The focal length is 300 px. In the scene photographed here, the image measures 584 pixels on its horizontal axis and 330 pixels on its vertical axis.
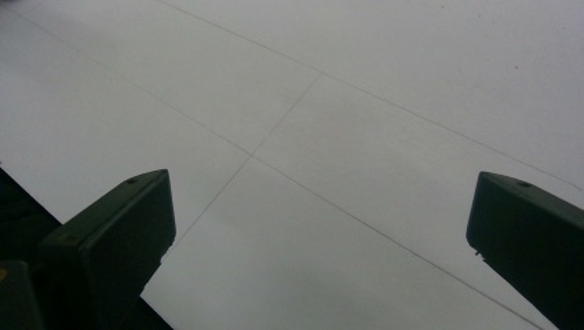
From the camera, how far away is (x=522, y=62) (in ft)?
0.777

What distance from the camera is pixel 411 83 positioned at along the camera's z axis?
234 millimetres

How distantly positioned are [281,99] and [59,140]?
0.566ft

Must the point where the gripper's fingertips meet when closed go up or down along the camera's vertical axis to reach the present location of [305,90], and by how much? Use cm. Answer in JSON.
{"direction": "up", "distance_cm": 6.6}

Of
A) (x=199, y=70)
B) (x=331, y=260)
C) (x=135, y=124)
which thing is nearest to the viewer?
(x=331, y=260)

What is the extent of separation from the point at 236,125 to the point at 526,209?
18.5 centimetres

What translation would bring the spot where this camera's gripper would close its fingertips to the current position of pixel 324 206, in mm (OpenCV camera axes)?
(12, 20, 78)

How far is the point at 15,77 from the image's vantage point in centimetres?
26.2

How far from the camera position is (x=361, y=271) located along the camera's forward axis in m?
0.171

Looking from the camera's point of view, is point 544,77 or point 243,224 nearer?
point 243,224

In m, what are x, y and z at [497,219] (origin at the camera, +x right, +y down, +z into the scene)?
(0.057, 0.015, 0.082)

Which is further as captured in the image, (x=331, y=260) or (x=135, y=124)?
(x=135, y=124)

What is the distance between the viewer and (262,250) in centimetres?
18.0

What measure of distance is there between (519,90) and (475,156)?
7.4 centimetres

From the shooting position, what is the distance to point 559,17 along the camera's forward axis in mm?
258

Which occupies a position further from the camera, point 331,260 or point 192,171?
point 192,171

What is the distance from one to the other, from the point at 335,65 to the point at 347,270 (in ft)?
0.532

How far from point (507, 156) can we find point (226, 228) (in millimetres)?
191

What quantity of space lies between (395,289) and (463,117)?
133 mm

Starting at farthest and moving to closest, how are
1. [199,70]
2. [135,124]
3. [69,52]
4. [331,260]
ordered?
[69,52]
[199,70]
[135,124]
[331,260]

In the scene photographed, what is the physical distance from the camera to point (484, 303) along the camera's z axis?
0.522 feet

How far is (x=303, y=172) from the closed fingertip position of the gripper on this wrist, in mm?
90

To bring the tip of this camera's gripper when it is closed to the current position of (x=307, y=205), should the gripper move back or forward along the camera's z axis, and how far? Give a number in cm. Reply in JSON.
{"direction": "forward", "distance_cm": 7.9}

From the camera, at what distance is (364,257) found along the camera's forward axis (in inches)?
6.86

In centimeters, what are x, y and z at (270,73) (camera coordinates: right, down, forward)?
(-1.7, -7.5, 24.7)

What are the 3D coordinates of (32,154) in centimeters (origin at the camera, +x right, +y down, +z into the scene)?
(-19.4, -0.7, 22.3)

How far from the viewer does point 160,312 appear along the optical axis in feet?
0.549
